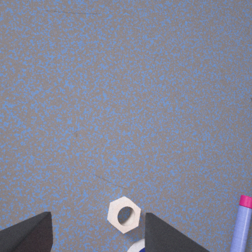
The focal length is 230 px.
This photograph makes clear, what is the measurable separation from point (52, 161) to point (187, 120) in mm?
145

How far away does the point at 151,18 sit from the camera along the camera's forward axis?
24.8 centimetres

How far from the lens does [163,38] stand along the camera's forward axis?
0.824ft

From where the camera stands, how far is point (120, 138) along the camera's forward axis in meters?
0.224

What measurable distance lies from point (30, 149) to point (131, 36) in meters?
0.147

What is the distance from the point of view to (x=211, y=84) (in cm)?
26.9

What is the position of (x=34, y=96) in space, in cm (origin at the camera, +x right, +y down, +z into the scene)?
(-7.9, -2.6, 20.1)

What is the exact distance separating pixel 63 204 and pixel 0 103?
100mm

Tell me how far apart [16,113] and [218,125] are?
211 mm

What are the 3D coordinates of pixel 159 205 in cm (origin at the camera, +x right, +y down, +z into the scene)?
(3.3, 7.9, 23.3)

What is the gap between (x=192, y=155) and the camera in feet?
0.825

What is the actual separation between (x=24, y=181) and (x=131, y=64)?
0.147m

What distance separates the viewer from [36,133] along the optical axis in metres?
0.199

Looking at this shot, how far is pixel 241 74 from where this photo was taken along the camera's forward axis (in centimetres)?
28.6

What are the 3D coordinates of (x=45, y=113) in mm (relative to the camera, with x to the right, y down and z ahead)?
(-70, -11, 203)

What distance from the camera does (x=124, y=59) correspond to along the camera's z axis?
0.233m

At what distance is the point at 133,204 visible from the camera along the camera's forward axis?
0.209m

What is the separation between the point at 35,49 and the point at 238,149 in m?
0.243
